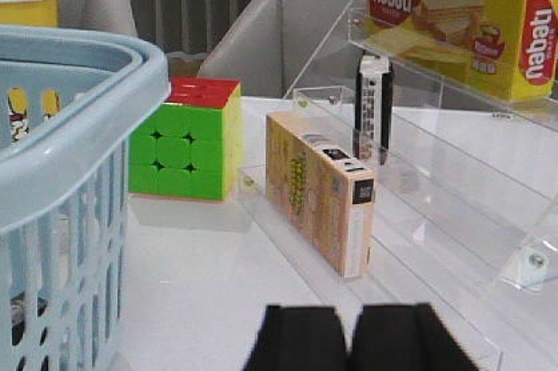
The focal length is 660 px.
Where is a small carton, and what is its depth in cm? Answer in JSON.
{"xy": [322, 188], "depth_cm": 49.2}
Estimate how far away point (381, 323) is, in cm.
10.5
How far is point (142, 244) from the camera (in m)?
0.529
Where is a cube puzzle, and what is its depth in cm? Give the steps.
Position in the image: (186, 152)
Edge pixels: (184, 197), (189, 78)
Size in pixels = √((189 - 184)² + (197 - 78)²) = 119 px
True size ≈ 11.4 cm
Depth = focal length · true size / size in pixels = 660 · 11.4 / 119 = 63.2 cm
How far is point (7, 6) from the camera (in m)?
0.510
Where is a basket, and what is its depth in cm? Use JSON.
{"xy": [19, 182], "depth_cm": 20.1}
